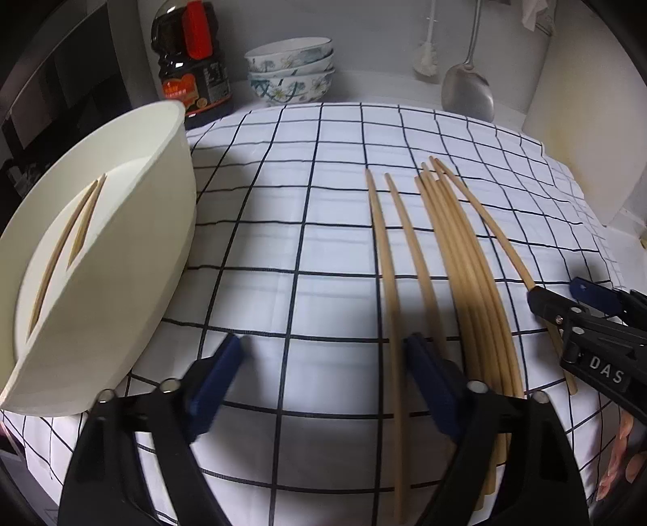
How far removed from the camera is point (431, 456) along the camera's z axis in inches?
3.40

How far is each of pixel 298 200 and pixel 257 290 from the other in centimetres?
7.8

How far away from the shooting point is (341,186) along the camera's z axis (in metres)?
0.187

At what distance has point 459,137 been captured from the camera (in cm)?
23.7

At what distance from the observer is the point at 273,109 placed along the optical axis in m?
0.258

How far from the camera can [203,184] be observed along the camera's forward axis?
7.72 inches

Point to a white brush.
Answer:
(428, 53)

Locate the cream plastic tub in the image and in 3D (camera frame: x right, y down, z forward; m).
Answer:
(121,259), at (-0.078, -0.005, 0.072)

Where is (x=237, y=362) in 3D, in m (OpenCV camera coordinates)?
(-0.040, 0.042, 0.104)

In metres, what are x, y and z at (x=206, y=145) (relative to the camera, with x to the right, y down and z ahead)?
(-0.133, -0.142, 0.233)

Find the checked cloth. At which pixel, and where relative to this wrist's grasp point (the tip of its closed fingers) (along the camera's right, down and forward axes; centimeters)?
(307,226), offset (-1.1, -6.5, 3.4)

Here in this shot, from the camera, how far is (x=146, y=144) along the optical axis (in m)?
0.181

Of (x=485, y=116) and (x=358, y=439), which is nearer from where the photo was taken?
(x=358, y=439)

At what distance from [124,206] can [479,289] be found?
0.186 m

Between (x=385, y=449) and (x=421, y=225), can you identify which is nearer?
(x=385, y=449)

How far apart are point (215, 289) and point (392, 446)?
0.419ft

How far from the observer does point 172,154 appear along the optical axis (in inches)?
3.74

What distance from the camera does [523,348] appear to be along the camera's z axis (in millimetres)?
112

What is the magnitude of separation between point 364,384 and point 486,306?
0.289 ft

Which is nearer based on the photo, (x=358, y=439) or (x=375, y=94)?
(x=358, y=439)

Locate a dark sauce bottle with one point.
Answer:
(194,60)
